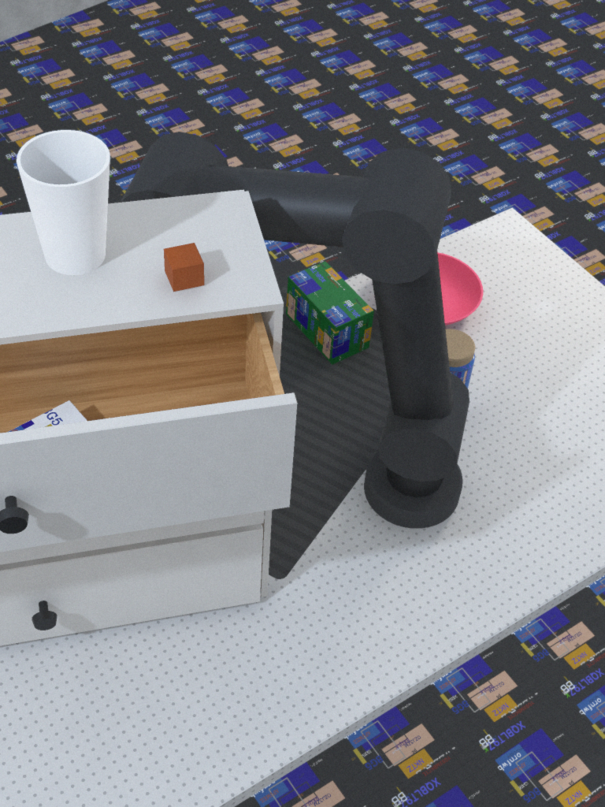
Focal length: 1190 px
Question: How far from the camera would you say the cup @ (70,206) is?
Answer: Roughly 1.01 meters.

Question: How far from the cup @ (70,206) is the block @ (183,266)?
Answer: Roughly 0.11 meters.

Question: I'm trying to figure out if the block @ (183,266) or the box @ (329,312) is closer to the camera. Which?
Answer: The block.

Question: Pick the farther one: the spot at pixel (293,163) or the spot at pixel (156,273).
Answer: The spot at pixel (293,163).

